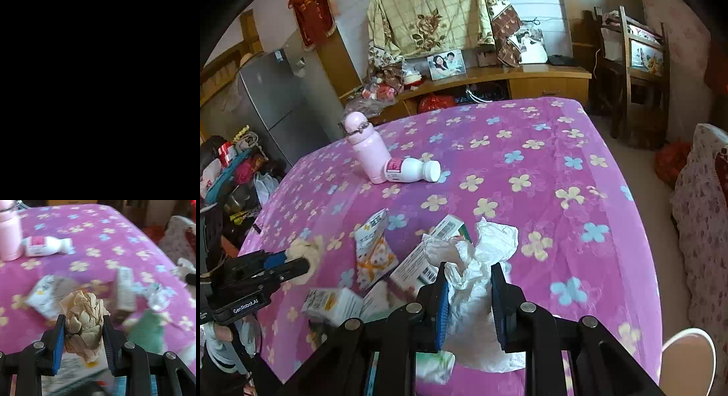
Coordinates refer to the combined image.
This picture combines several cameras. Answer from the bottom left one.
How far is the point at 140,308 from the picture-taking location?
293mm

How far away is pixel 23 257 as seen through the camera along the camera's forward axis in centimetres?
30.5

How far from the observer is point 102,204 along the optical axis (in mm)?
1416

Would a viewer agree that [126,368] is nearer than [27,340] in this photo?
Yes

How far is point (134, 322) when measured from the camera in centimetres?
27.0

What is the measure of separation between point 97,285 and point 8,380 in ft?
0.86

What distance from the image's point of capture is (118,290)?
0.25 metres

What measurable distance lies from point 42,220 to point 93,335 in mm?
499

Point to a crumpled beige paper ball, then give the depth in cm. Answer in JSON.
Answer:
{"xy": [84, 319], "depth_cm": 10.8}

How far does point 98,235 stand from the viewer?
428 millimetres

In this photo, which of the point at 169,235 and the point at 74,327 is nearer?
the point at 74,327

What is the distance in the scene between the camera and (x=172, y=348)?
251mm

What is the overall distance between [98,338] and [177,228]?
1048mm

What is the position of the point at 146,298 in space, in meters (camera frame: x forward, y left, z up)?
(0.289, -0.104, -0.004)

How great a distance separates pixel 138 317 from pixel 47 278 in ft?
0.66

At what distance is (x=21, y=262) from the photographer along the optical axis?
0.29 metres

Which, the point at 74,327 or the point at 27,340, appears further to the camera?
the point at 27,340

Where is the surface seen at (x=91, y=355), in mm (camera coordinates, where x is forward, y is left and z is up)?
(111, 4, -48)
